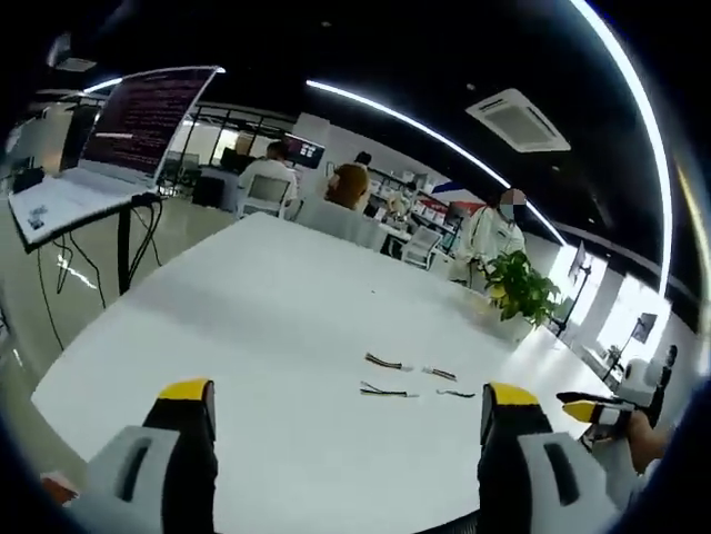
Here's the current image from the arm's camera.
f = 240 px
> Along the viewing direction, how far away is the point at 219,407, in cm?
19.1 centimetres
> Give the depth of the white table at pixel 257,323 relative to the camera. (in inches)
13.9 inches
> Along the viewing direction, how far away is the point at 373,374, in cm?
34.8 centimetres
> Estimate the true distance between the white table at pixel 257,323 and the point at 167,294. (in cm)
17.0 centimetres
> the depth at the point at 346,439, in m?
0.219 metres
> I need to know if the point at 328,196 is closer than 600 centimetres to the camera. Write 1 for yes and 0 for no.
1
